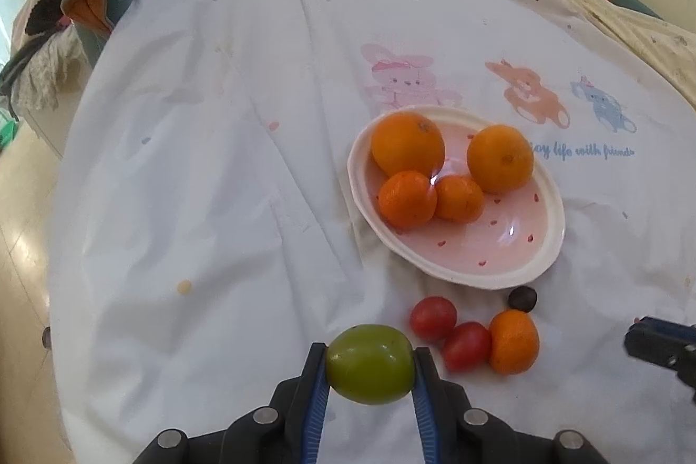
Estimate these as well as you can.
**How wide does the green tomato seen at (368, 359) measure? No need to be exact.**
3 centimeters.

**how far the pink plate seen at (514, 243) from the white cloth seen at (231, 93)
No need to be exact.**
31 centimeters.

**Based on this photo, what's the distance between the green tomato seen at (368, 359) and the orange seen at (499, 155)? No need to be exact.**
22 centimeters.

